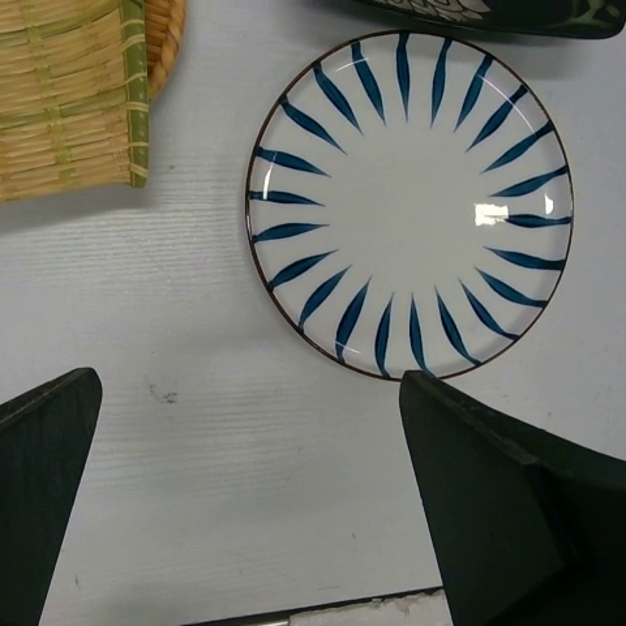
(1) Fingertips to the orange-brown plate @ (166, 39): how far (cm)? A rough figure will do. Tell me briefly.
Solution: I'd put it at 20 cm.
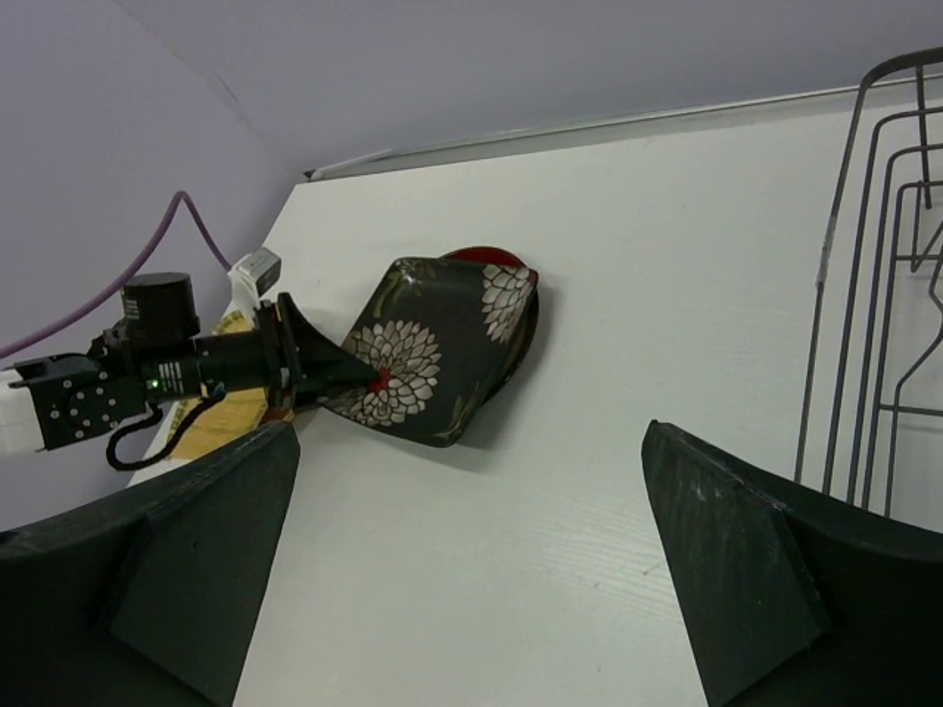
(2) Fingertips to the squarish black floral plate @ (428, 355): how far (cm)? A rough figure will do. Tell me briefly.
Solution: I'd put it at 42 cm.
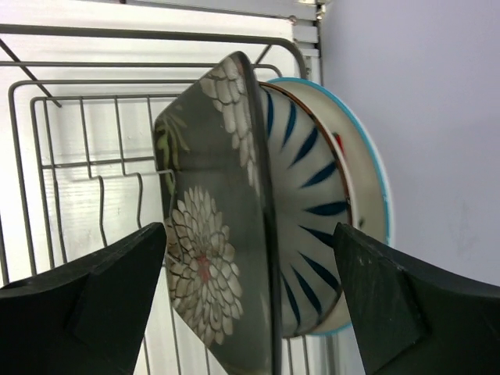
(3) Fingertips to the blue-rimmed white plate @ (367, 180): how far (cm)? A rough figure will do. Tell me briefly.
Solution: I'd put it at 8 cm.
